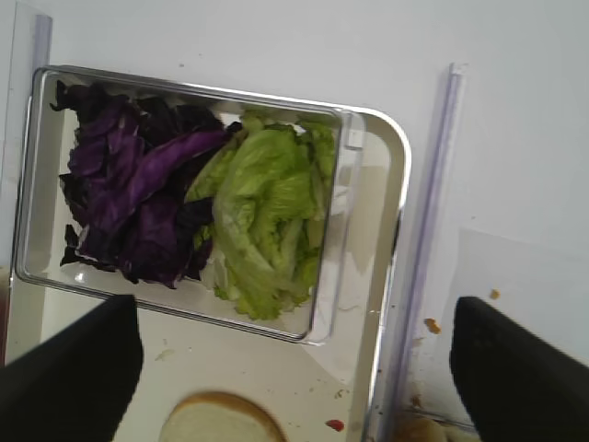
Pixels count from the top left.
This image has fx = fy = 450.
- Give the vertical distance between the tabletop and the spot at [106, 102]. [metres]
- 0.023 metres
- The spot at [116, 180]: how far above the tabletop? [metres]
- 0.032 metres
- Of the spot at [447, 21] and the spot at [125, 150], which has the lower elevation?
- the spot at [447, 21]
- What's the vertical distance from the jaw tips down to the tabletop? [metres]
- 0.183 metres
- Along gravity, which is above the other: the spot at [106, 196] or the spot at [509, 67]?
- the spot at [106, 196]
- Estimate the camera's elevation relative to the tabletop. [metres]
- 0.299 metres
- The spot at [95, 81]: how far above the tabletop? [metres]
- 0.030 metres
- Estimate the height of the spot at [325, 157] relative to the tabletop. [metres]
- 0.018 metres
